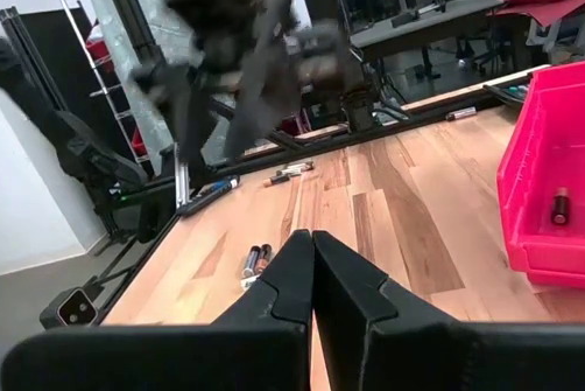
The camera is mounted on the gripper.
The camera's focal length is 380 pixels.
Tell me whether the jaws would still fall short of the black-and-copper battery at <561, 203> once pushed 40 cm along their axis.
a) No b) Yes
a
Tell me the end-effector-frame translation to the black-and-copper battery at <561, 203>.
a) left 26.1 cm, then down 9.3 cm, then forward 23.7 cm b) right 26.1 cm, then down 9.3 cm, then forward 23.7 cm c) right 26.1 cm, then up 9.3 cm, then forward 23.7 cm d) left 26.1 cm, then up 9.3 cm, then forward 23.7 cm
b
